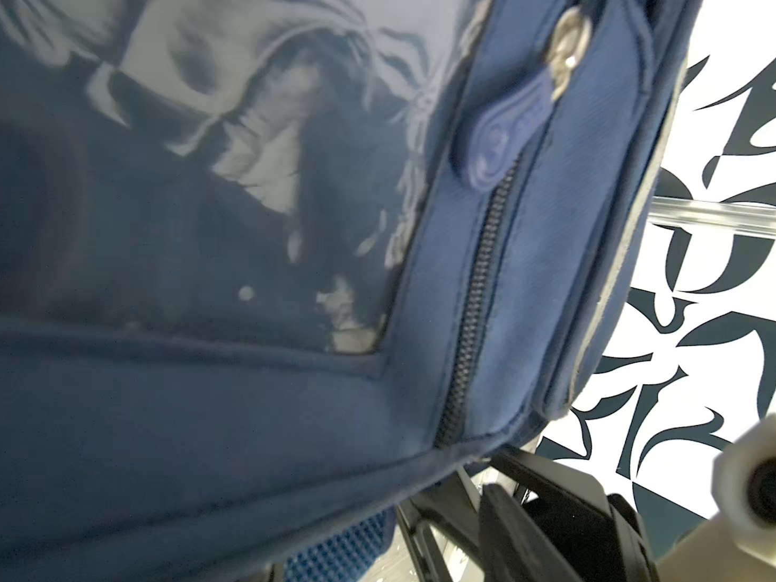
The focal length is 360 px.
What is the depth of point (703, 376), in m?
0.625
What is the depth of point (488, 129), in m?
0.065
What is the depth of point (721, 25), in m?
0.369
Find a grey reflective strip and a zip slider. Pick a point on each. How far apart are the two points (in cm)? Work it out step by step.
Grey reflective strip: pixel (761, 221), depth: about 61.2 cm
Zip slider: pixel (510, 120), depth: about 6.6 cm
Offset across the image: about 65.0 cm
Depth offset = 61.2 - 6.6 = 54.6 cm
Straight-line distance = sqrt(offset across the image^2 + depth offset^2) = sqrt(65.0^2 + 54.6^2) = 84.9 cm
